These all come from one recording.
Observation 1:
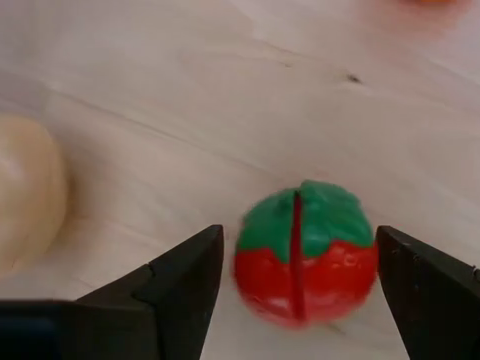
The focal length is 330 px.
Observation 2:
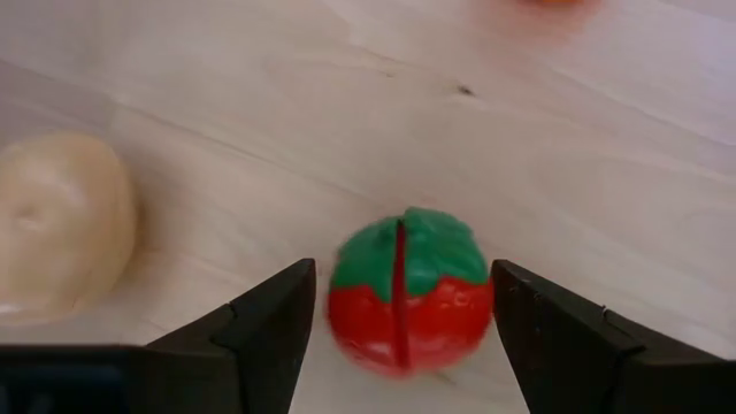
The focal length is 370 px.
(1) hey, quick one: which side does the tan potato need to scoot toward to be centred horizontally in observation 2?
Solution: Right
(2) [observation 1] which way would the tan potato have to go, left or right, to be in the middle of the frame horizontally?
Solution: Right
